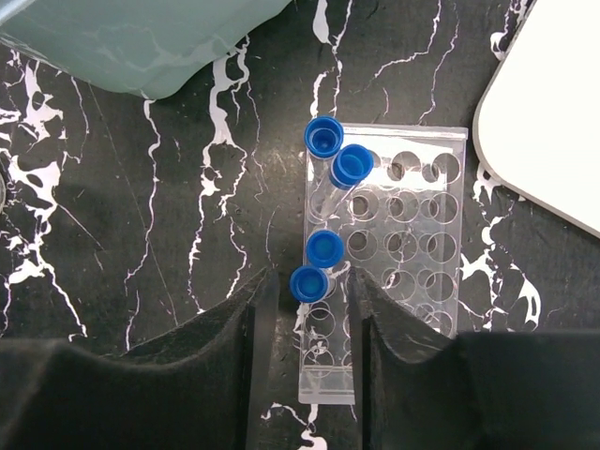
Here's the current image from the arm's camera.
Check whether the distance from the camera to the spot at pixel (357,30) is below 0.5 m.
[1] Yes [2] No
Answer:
1
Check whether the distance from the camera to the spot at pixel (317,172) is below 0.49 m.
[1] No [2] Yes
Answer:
2
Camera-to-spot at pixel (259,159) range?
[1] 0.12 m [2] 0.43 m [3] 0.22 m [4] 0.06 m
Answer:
3
